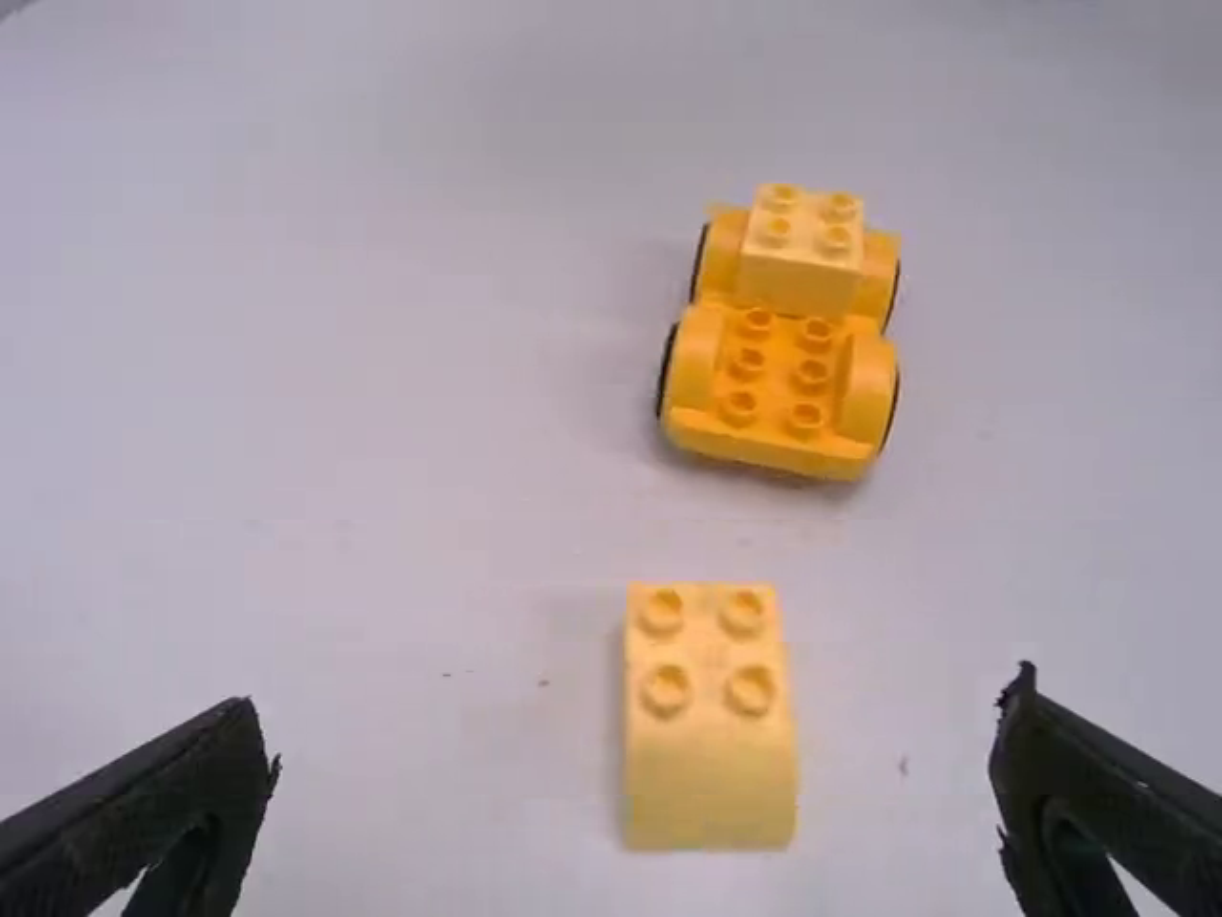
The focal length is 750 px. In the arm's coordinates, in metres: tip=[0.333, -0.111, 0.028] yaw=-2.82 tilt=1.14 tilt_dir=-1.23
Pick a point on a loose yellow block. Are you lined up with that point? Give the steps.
Loose yellow block: at (707, 717)
Going straight down, the gripper lands at: (648, 853)
Offset right in the picture ≈ 0.012 m
Offset up in the picture ≈ 0.020 m
Picture right, in the arm's axes = (cos(yaw), sin(yaw)) = (cos(-2.82), sin(-2.82)) = (-0.949, -0.316)
Picture up, in the arm's axes = (-sin(yaw), cos(yaw)) = (0.316, -0.949)
Move = offset right · picture right + offset up · picture up = 0.012 · (-0.949, -0.316) + 0.020 · (0.316, -0.949) = (-0.005, -0.023) m
New position = tip + move = (0.333, -0.111) + (-0.005, -0.023) = (0.328, -0.134) m
Length of the move = √((-0.005)² + (-0.023)²) = 0.024 m
Lined up (within 0.02 m)? 0.024 ≥ 0.02, so no
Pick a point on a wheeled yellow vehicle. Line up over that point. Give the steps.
Wheeled yellow vehicle: at (787, 342)
Going straight down, the gripper lands at: (648, 853)
Offset right in the picture ≈ 0.041 m
Offset up in the picture ≈ 0.121 m
Picture right, in the arm's axes = (cos(yaw), sin(yaw)) = (cos(-2.82), sin(-2.82)) = (-0.949, -0.316)
Picture up, in the arm's axes = (-sin(yaw), cos(yaw)) = (0.316, -0.949)
Move = offset right · picture right + offset up · picture up = 0.041 · (-0.949, -0.316) + 0.121 · (0.316, -0.949) = (-0.001, -0.128) m
New position = tip + move = (0.333, -0.111) + (-0.001, -0.128) = (0.332, -0.239) m
Length of the move = √((-0.001)² + (-0.128)²) = 0.128 m
Already lined up (within 0.02 m)? 0.128 ≥ 0.02, so no
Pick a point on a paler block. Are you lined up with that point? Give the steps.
Paler block: at (802, 258)
Going straight down, the gripper lands at: (648, 853)
Offset right in the picture ≈ 0.046 m
Offset up in the picture ≈ 0.137 m
Picture right, in the arm's axes = (cos(yaw), sin(yaw)) = (cos(-2.82), sin(-2.82)) = (-0.949, -0.316)
Picture up, in the arm's axes = (-sin(yaw), cos(yaw)) = (0.316, -0.949)
Move = offset right · picture right + offset up · picture up = 0.046 · (-0.949, -0.316) + 0.137 · (0.316, -0.949) = (0.000, -0.145) m
New position = tip + move = (0.333, -0.111) + (0.000, -0.145) = (0.333, -0.256) m
Length of the move = √(0.000² + (-0.145)²) = 0.145 m
Lined up (within 0.02 m)? 0.145 ≥ 0.02, so no
